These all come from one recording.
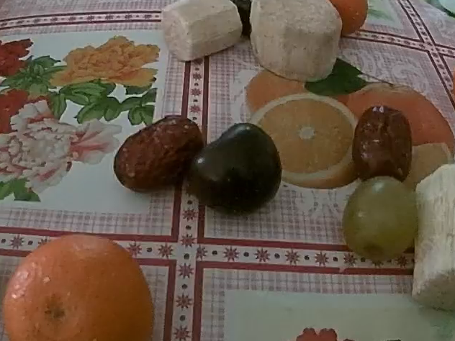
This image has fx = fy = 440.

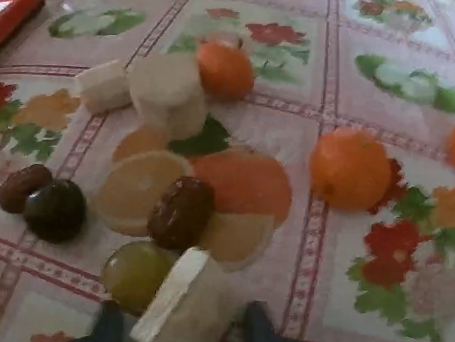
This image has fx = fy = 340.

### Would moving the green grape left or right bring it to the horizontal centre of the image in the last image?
right

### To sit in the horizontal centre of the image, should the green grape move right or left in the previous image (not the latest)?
left

